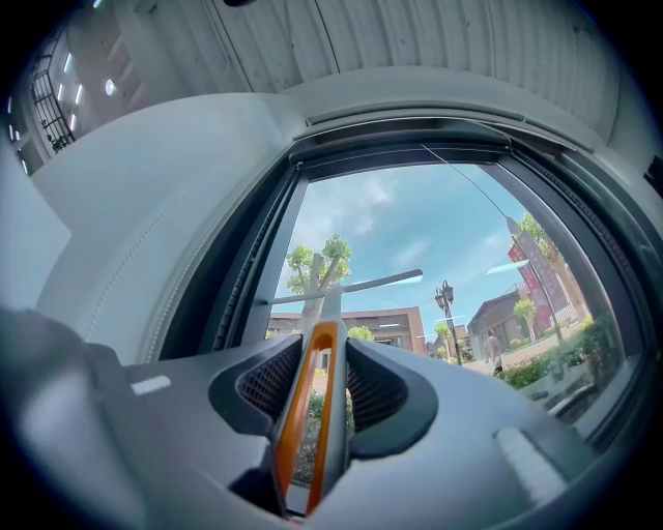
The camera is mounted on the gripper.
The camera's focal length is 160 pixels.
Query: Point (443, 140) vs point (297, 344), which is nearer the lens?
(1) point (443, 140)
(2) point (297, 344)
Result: 2
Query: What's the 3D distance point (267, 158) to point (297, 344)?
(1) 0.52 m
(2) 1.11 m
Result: 1
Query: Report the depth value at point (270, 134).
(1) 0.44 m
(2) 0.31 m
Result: 1
